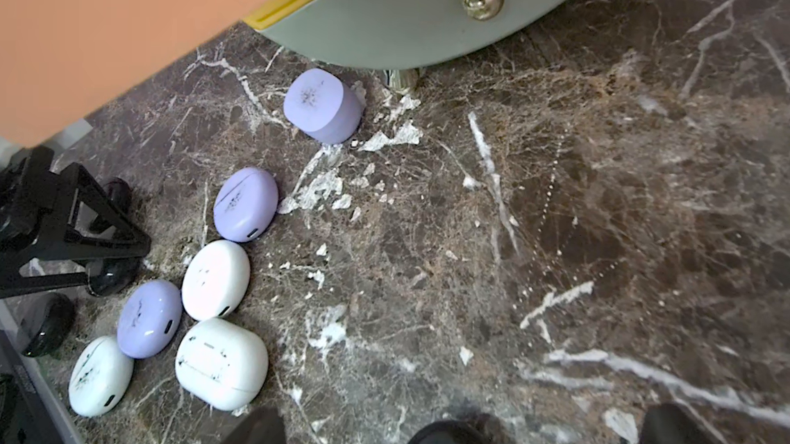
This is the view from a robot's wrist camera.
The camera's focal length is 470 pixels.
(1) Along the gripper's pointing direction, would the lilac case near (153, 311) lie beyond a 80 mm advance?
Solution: Yep
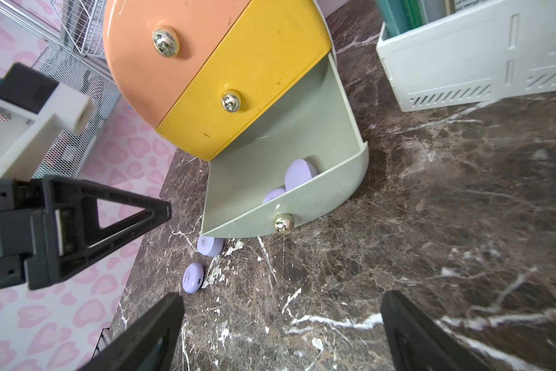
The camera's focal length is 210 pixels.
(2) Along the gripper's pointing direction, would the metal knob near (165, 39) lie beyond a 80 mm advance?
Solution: Yep
